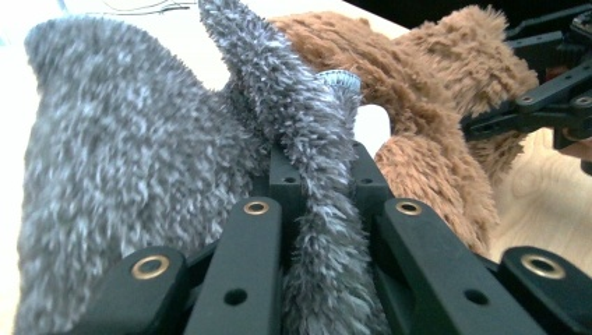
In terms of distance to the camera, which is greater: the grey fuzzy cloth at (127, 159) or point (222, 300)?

The grey fuzzy cloth at (127, 159)

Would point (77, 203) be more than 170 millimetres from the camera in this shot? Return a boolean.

False

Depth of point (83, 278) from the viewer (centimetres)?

Approximately 8.0 centimetres

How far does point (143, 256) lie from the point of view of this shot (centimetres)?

Approximately 6.3 centimetres

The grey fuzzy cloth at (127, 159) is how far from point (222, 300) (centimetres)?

Approximately 6.3 centimetres

